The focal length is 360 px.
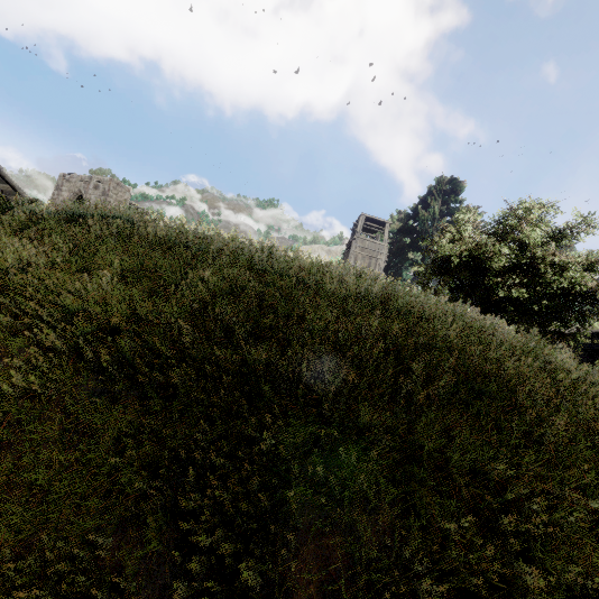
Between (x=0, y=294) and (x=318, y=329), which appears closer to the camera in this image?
(x=318, y=329)

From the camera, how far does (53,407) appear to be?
2067mm

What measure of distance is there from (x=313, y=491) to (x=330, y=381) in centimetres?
51

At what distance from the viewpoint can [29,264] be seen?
272cm

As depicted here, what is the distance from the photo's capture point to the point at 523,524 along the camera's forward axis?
140 centimetres

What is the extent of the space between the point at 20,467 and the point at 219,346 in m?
1.13

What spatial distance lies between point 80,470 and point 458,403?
1949mm

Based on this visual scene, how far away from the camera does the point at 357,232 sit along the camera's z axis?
3297 cm

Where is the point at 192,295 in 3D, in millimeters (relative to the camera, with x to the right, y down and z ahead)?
(-706, -24, 2422)

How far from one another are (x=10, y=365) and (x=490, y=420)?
2879 millimetres

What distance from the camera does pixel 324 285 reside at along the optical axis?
282 centimetres

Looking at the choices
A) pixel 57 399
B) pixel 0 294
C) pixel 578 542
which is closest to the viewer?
pixel 578 542

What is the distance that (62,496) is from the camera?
173 cm

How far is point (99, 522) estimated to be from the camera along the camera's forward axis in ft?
5.44

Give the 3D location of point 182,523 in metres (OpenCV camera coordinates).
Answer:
(-0.47, 0.91, 1.47)

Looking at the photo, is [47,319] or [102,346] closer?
[102,346]

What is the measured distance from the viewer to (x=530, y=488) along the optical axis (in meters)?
1.47

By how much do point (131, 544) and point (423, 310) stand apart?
7.62 feet

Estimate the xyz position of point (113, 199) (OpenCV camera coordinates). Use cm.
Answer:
(-1468, -795, 2936)

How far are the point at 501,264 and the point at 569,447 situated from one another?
1130 cm

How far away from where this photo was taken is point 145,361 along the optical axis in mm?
2089

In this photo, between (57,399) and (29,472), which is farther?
(57,399)

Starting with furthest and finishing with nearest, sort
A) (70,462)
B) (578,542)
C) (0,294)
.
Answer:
(0,294) > (70,462) > (578,542)
